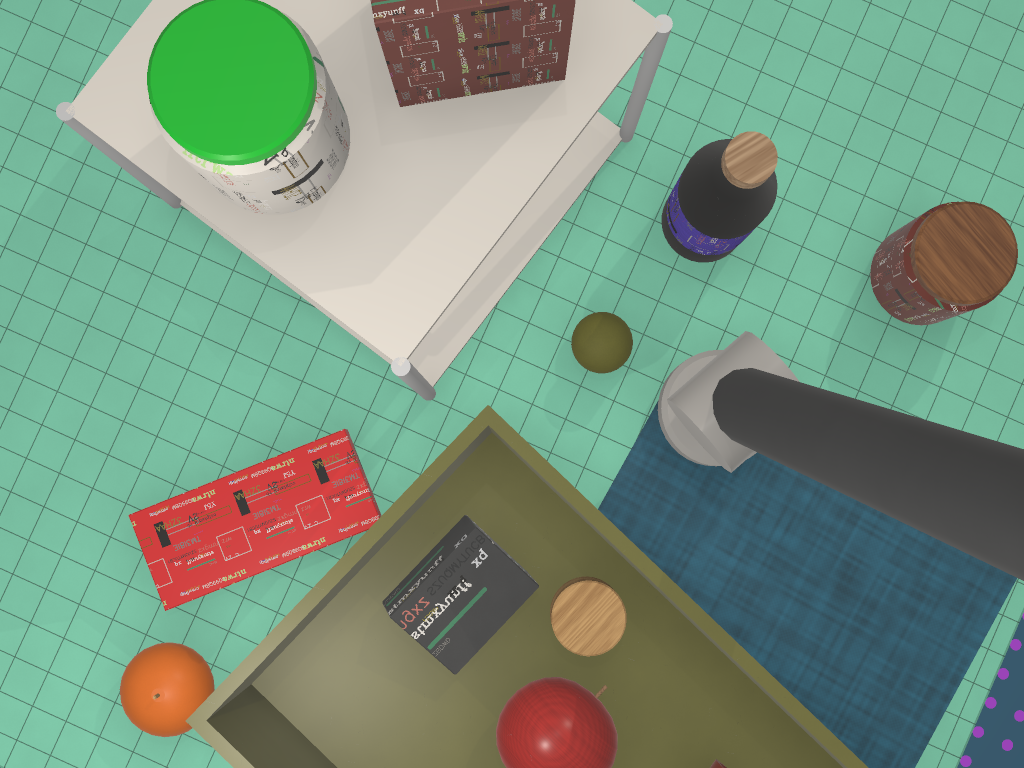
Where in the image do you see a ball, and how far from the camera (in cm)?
(602,342), 110.6 cm

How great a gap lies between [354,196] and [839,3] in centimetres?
46.9

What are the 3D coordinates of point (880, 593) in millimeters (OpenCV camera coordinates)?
(258, 147, 1137)

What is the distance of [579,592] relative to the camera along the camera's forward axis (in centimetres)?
108.9

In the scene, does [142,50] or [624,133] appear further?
[624,133]

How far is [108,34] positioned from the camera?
1.161 metres

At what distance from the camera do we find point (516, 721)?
106.2cm

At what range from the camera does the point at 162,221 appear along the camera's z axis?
1.154 m

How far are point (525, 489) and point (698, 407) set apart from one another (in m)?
0.188

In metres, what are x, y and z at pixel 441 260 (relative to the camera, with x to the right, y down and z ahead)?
(-0.037, -0.066, 0.863)

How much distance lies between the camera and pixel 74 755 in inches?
44.60

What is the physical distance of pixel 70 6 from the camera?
3.813ft

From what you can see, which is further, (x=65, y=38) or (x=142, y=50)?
(x=65, y=38)

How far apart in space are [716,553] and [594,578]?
90 mm

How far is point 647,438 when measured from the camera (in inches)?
45.00

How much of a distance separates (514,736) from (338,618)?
0.158m

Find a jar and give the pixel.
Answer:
(249, 104)

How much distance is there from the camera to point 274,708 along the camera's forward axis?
44.30 inches

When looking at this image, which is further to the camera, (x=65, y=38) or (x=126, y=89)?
(x=65, y=38)
